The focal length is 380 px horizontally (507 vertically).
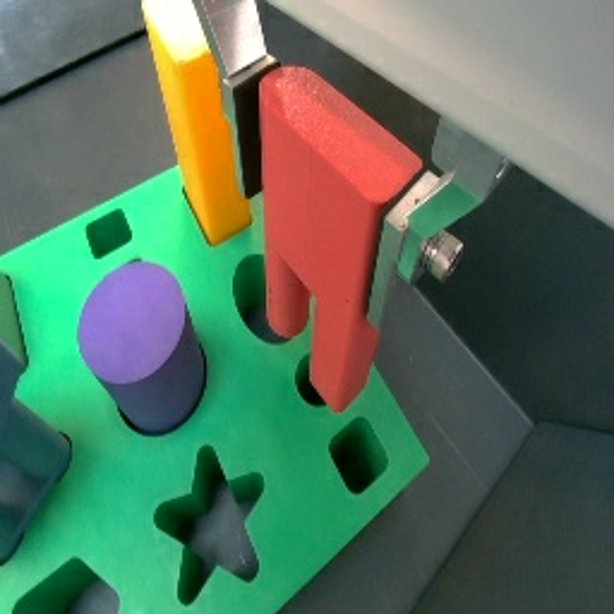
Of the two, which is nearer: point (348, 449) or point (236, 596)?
point (236, 596)

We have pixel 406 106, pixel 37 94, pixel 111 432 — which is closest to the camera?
pixel 111 432

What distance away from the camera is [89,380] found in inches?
8.47

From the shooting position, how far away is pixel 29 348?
0.727 feet

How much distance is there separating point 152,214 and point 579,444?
0.30 meters

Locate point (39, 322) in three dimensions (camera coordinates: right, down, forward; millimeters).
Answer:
(-161, 7, 229)

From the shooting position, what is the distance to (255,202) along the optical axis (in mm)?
273

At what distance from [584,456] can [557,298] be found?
7.4 cm

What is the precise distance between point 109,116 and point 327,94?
336mm

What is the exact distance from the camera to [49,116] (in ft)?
1.23

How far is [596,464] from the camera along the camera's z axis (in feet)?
0.72

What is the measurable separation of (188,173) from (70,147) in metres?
0.20

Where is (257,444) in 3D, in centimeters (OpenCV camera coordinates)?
(-2.3, 5.7, 20.5)

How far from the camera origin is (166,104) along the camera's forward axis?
0.22 m

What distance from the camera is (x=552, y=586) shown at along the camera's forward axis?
0.19 metres

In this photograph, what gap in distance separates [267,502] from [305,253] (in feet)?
0.35

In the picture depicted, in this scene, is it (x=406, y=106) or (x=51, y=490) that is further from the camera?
(x=406, y=106)

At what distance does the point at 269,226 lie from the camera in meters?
0.16

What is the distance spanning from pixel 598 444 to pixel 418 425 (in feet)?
0.34

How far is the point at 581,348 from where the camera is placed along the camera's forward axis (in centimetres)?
23.0

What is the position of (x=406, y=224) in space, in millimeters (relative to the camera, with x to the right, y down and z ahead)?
(29, -17, 101)

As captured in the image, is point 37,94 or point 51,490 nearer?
point 51,490

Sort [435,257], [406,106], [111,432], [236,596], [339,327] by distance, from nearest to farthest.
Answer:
1. [435,257]
2. [339,327]
3. [236,596]
4. [111,432]
5. [406,106]
